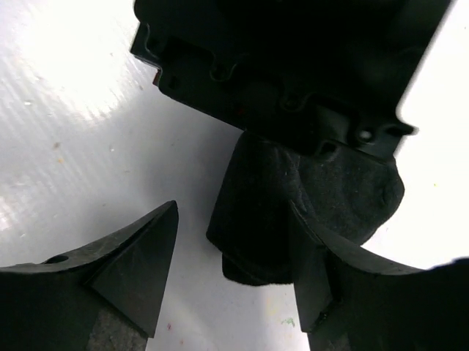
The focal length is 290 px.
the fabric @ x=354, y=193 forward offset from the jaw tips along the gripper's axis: 3.8 cm.
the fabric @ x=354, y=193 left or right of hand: Right.
